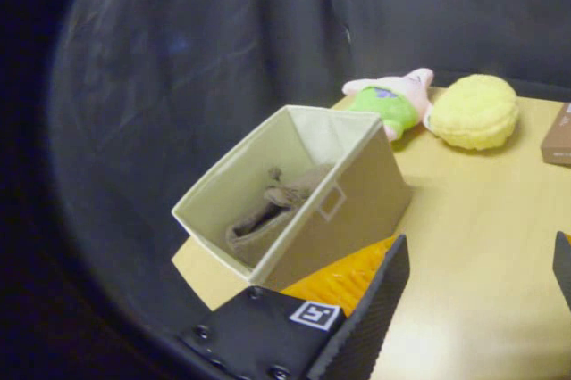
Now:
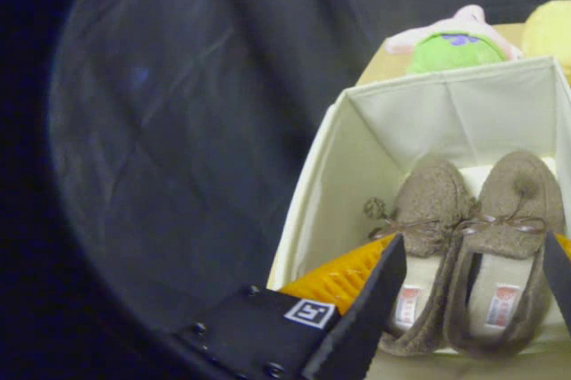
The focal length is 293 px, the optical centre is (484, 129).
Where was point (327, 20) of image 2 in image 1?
[330, 55]
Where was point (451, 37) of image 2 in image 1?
[380, 90]
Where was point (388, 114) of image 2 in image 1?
[304, 126]
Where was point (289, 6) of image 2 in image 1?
[303, 37]
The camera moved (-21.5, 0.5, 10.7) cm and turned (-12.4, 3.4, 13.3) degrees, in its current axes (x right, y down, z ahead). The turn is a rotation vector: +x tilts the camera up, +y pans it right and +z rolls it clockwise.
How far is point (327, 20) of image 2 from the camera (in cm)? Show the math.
In image 1: (330, 55)
Lens distortion: too large to triangulate
Estimated depth ≈ 64.2 cm
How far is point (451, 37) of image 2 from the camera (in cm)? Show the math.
In image 1: (380, 90)
Lens distortion: too large to triangulate
Estimated depth ≈ 38.9 cm
